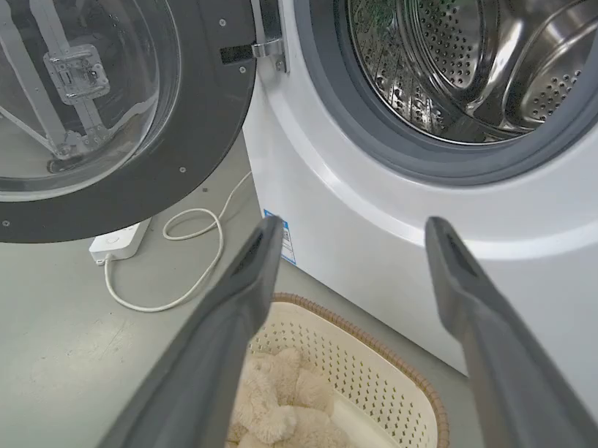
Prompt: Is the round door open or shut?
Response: open

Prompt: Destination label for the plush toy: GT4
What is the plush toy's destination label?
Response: GT4

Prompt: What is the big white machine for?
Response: washing clothes

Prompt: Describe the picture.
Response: A gripper is held in front of a white front-loading washing machine, above a cream basket with a fluffy plush toy in it.

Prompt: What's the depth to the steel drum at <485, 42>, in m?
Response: about 0.585 m

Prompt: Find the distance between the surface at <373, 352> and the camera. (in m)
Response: about 0.426 m

